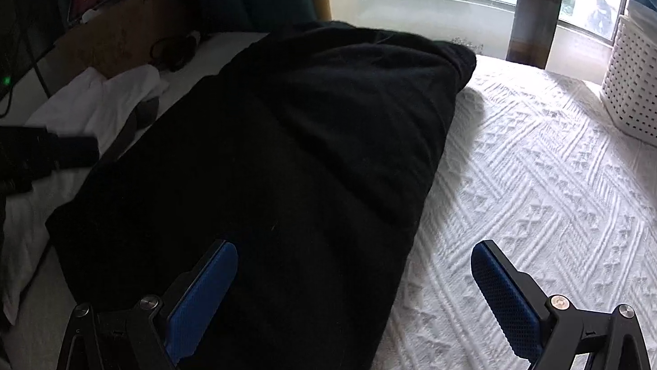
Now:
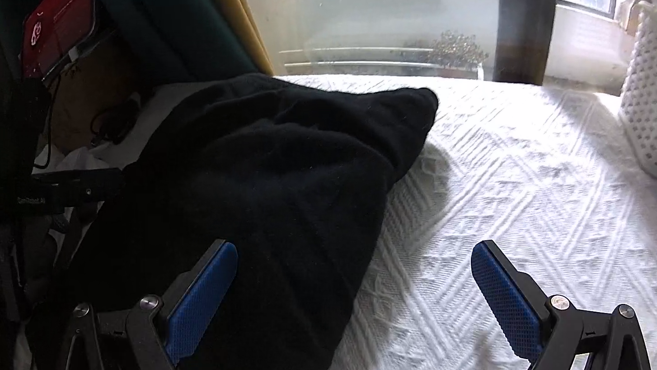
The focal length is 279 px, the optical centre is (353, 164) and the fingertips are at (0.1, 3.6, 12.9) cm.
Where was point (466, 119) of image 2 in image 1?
[491, 78]
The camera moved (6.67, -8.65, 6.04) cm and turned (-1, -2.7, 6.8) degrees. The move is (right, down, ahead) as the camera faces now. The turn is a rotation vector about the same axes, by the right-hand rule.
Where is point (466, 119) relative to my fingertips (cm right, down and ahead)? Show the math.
In image 1: (491, 78)
Lens distortion: too large to triangulate
Depth by eye ≈ 21.6 cm
Right of the camera ≈ 9.3 cm
Down from the camera ≈ -3.7 cm
Offset = (right, down, depth) − fingertips = (9.3, -3.7, 21.6) − (0.1, 3.6, 12.9) = (9.2, -7.3, 8.7) cm
Between the fingers? no
